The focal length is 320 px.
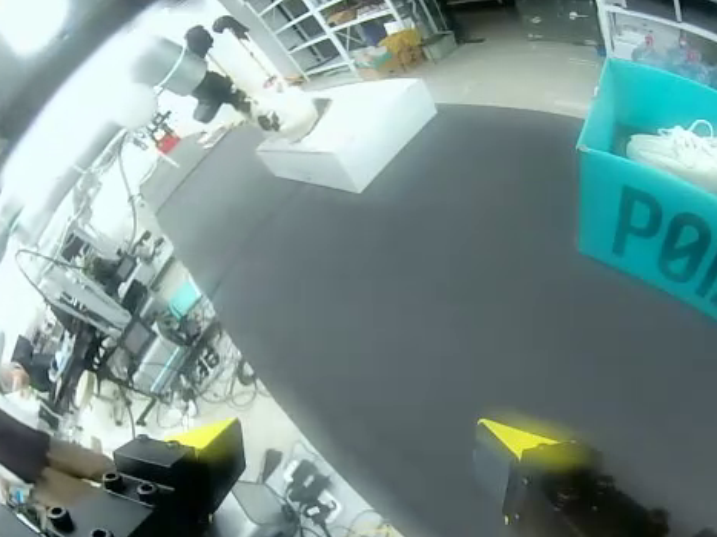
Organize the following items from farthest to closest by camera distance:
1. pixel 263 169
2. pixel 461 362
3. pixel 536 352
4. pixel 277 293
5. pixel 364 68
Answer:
1. pixel 364 68
2. pixel 263 169
3. pixel 277 293
4. pixel 461 362
5. pixel 536 352

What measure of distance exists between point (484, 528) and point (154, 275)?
3548 millimetres

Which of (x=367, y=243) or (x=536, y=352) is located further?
(x=367, y=243)

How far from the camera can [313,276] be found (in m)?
0.55

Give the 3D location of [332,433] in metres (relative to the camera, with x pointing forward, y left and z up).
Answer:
(0.367, 0.034, -0.205)

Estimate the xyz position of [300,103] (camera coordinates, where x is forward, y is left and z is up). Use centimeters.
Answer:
(60.2, 11.9, 34.4)

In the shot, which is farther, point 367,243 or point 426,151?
point 426,151

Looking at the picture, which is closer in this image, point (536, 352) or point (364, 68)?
point (536, 352)

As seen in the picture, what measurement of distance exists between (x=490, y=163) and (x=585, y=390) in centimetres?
39.1

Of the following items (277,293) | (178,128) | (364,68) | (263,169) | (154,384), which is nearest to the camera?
(277,293)

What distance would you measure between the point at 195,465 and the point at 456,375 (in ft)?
1.05

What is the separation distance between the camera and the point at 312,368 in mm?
440

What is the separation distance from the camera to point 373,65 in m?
2.73

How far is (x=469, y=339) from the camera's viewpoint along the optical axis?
35.5 centimetres

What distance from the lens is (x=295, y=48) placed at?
4.03m

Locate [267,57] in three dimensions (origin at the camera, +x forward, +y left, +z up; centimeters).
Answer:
(406.9, 136.5, 327.8)

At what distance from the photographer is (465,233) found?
0.45 metres

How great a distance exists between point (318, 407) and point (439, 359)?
0.17 m

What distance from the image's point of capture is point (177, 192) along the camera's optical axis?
1502 millimetres

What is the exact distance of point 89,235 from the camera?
265.9 cm

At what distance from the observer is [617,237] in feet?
0.89

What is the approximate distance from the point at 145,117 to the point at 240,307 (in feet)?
1.53

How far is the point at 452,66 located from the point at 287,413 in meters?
3.22
